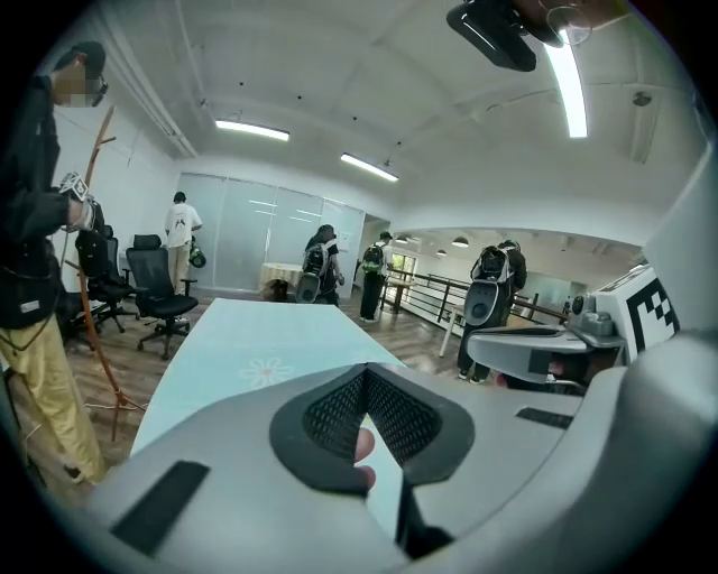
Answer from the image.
- Could you estimate how far the spot at (436, 329) is from the camera in feet?
- 10.7 feet
- Locate a long table and estimate the distance from the camera (feet). Write 'absent' for anything that's not in the picture.
- (252, 342), 1.8 feet
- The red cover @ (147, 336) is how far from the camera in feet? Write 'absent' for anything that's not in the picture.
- absent
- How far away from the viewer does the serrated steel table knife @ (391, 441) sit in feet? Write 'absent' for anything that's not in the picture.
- absent
- the depth at the spot at (359, 161) in feet?
- 8.5 feet
